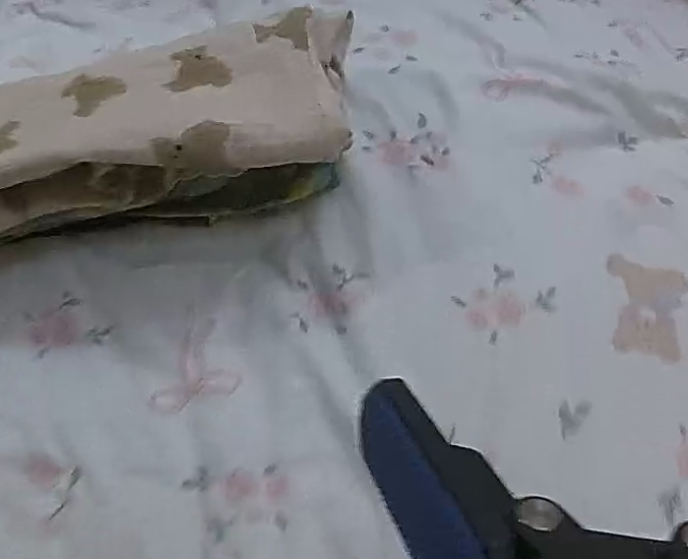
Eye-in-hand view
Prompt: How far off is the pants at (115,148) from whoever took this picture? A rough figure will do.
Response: 30cm

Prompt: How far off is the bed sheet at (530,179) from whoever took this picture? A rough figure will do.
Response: 36cm

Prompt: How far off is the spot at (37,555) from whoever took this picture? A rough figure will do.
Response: 25cm

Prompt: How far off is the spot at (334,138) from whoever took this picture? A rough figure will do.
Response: 31cm

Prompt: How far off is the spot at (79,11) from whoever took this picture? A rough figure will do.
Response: 51cm

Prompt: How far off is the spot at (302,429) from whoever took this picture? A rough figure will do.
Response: 29cm

